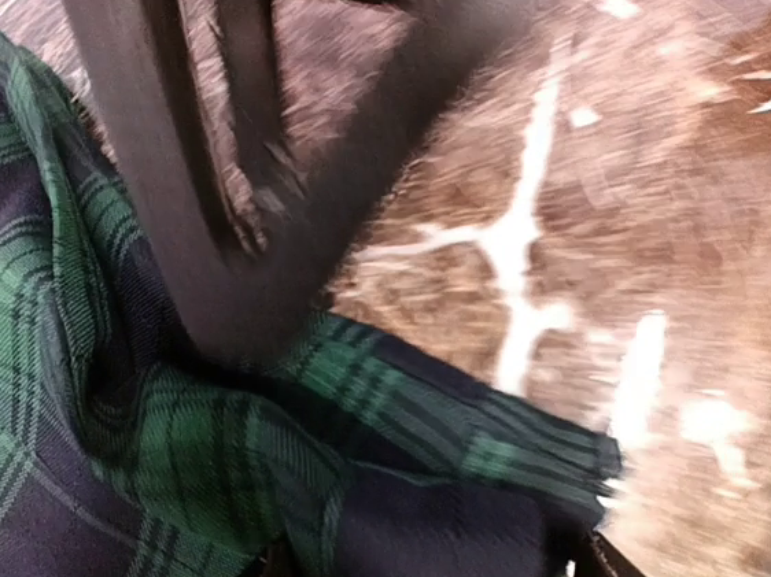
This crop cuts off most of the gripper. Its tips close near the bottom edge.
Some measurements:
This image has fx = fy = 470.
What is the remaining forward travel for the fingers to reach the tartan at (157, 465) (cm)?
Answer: 1.2 centimetres
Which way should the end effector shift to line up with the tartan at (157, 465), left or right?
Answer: left
